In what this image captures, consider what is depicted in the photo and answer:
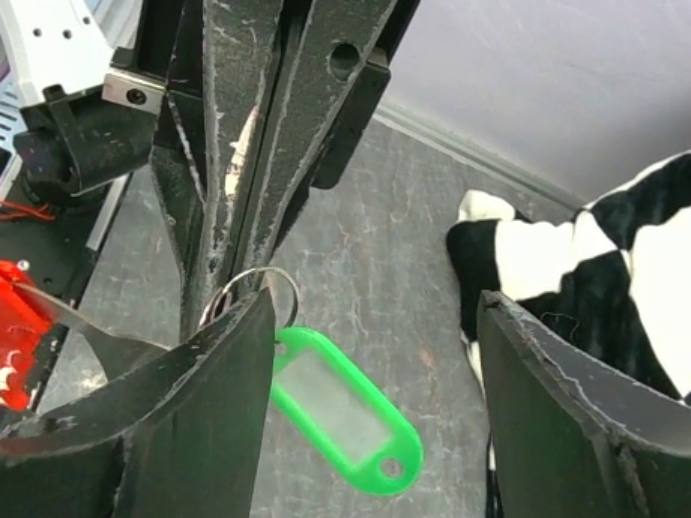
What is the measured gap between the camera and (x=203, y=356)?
106mm

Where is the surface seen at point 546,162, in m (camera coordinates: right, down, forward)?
(0.285, -0.136, 0.902)

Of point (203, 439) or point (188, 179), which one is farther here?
point (188, 179)

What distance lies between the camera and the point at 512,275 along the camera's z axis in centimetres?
64.0

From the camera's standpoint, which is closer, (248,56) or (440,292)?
(248,56)

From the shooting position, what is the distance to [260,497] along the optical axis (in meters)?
0.553

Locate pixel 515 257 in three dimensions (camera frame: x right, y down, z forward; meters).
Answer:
(0.173, -0.002, 0.650)

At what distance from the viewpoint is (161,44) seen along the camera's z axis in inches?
7.68

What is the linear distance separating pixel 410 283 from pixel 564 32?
1.085ft

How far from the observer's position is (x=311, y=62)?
154 mm

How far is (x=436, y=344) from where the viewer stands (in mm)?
691

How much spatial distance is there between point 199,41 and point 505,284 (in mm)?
513

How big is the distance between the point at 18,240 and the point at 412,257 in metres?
0.383

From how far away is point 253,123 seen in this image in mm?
153

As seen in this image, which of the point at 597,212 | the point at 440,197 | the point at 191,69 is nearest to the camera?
the point at 191,69

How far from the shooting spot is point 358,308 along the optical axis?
662 mm

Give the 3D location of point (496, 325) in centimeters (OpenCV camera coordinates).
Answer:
(3.0, 1.3, 12.7)

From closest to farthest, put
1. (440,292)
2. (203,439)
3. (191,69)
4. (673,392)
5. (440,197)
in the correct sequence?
(203,439) < (191,69) < (673,392) < (440,292) < (440,197)

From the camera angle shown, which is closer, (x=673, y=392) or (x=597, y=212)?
(x=673, y=392)

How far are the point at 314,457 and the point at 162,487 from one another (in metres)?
0.529

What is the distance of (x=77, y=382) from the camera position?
52.3cm

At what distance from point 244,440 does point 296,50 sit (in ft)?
0.295

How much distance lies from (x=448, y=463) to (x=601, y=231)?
275mm
